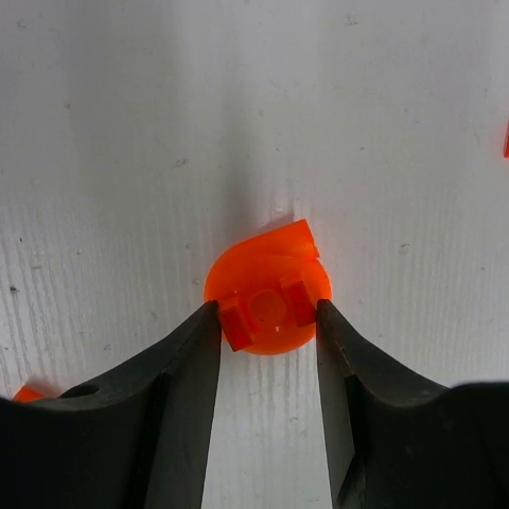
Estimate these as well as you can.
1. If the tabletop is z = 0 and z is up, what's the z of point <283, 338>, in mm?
Point <283, 338> is 16 millimetres above the tabletop.
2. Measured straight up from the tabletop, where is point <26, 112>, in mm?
Point <26, 112> is 0 millimetres above the tabletop.
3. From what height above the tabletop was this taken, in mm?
The lens's height over the tabletop is 156 millimetres.
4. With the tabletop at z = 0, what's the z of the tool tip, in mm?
The tool tip's height over the tabletop is 15 millimetres.
